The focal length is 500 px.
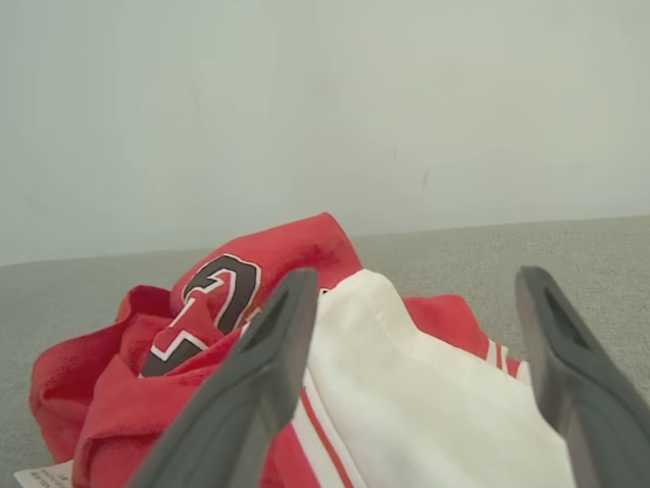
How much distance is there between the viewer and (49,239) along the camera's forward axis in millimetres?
809

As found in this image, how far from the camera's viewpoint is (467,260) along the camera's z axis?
369mm

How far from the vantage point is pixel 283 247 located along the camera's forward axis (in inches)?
12.56

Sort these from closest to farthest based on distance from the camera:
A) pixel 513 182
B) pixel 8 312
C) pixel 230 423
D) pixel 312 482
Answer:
pixel 230 423 < pixel 312 482 < pixel 8 312 < pixel 513 182

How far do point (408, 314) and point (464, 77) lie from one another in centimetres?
35.8

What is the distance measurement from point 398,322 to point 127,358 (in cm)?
13.0

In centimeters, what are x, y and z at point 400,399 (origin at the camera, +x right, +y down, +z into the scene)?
(2.9, 6.0, 19.3)

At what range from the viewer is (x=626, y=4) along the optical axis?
428 millimetres

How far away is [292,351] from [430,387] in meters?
0.13

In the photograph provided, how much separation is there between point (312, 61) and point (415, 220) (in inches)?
8.55

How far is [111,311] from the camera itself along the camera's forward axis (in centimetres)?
42.5

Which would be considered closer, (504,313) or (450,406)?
(450,406)

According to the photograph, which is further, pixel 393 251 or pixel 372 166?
pixel 372 166

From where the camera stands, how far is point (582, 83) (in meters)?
0.47

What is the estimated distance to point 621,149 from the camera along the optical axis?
0.49m

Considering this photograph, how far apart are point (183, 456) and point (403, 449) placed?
12.0cm

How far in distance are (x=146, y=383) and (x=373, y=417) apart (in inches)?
4.05

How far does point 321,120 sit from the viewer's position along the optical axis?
1.934ft

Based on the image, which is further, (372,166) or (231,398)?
(372,166)

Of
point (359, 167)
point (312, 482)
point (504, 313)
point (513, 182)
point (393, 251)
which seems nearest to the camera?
point (312, 482)

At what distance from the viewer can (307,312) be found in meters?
0.10

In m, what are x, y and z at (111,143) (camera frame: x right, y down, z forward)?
(-0.266, -0.129, 0.698)

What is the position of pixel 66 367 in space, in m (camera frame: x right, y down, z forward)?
(-0.122, 0.059, 0.270)
